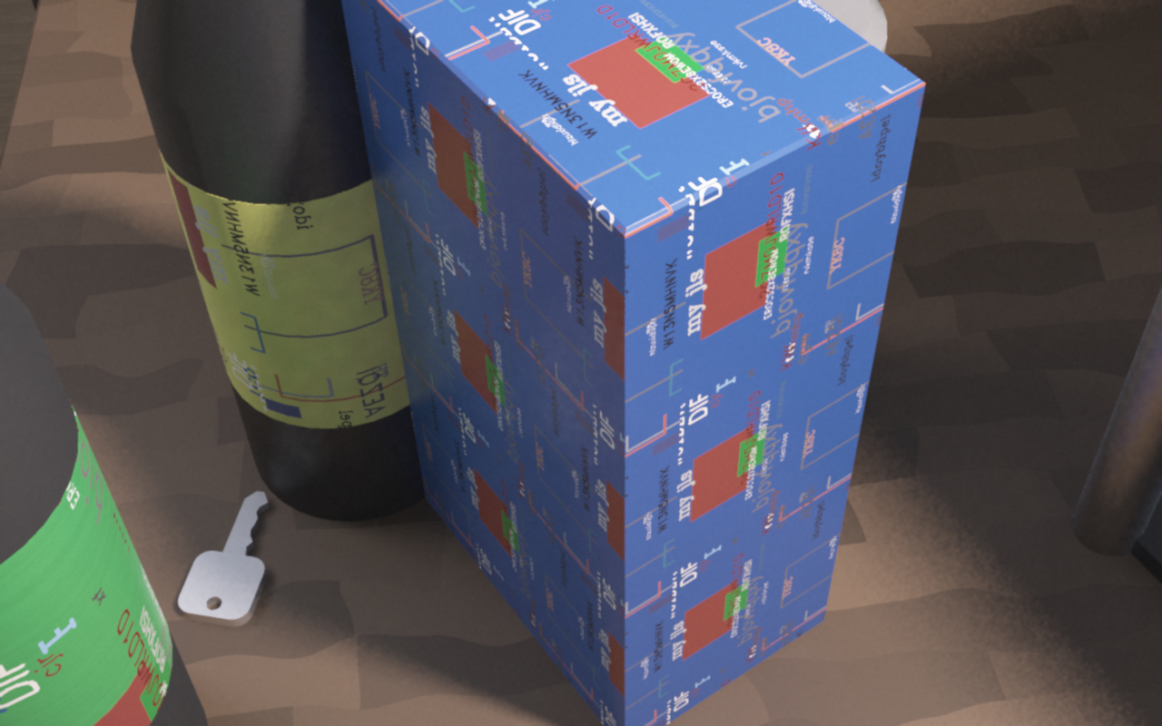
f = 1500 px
Which sits in front relative to the camera, the point at 409,141 or the key at 228,573?
The point at 409,141.

Distance between the key at 228,573 and the point at 1019,232 please
10.2 inches.

I want to know how far the point at 4,681 is from the camera.
10.9 inches.

